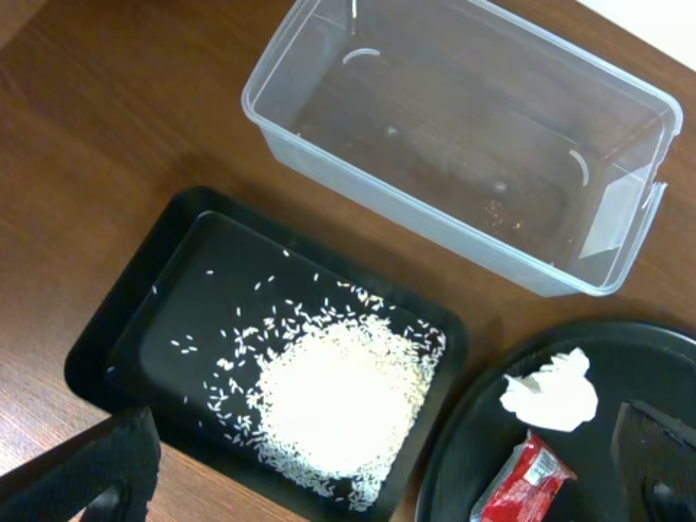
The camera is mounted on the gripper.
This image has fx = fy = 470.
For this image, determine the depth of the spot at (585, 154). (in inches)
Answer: The camera is 17.9 inches from the spot at (585, 154).
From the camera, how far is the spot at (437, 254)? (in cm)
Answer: Roughly 43.2 centimetres from the viewpoint.
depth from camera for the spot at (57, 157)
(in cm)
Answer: It's 44.6 centimetres away.
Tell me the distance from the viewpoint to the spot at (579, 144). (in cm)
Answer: 45.5 centimetres, roughly.
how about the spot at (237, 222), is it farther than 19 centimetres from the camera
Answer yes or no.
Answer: yes
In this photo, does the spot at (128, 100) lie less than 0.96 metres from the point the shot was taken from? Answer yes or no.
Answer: yes
